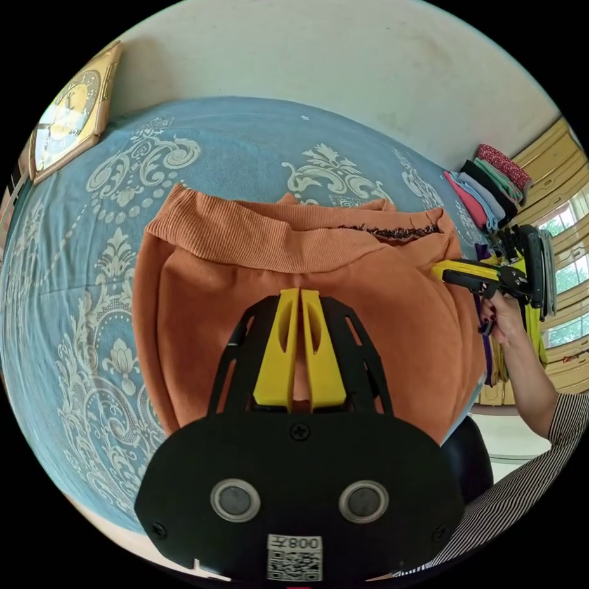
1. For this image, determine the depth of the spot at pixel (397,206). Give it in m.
About 0.425 m
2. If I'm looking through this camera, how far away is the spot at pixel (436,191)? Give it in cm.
About 60.4 cm
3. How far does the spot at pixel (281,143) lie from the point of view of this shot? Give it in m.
About 0.356 m
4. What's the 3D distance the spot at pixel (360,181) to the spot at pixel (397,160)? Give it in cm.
About 39.6 cm
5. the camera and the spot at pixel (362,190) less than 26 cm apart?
Nope
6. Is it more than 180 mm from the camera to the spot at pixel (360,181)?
Yep
